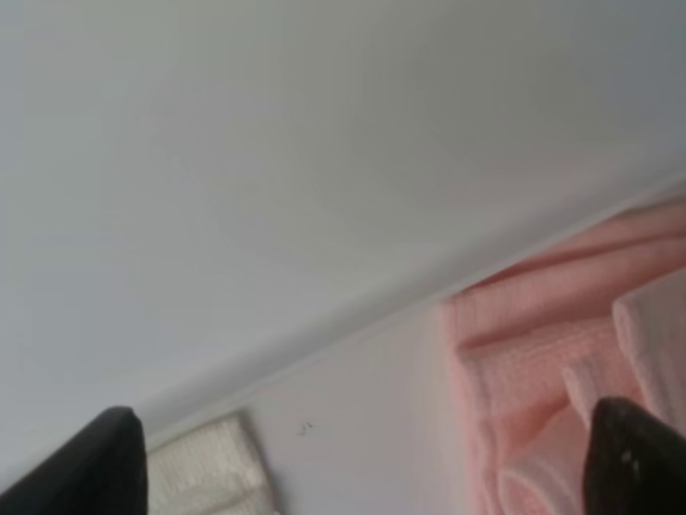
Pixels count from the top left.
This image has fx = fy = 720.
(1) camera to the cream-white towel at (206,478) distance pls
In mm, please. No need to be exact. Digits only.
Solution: 210
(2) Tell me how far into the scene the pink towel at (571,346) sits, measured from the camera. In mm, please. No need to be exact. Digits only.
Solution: 224
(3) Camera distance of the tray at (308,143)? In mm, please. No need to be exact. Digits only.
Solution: 199
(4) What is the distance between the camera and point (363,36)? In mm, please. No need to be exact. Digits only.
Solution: 196
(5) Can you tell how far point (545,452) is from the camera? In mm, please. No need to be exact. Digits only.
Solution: 225
